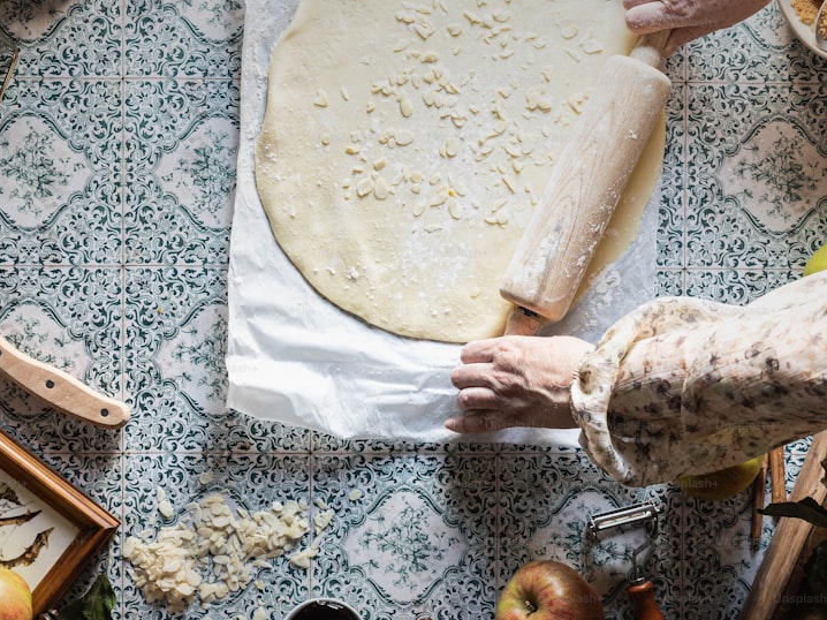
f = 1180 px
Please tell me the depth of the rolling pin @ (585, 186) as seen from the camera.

88.8 cm.

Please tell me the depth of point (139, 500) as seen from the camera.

93.8 cm.

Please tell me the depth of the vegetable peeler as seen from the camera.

91.6 cm.

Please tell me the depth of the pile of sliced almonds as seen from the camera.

93.1 cm.

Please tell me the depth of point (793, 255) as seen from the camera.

96.0 cm.

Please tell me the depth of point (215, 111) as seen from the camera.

95.1 cm.

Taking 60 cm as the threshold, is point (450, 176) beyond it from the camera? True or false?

True.

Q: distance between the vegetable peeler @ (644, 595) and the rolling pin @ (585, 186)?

31.8 cm.

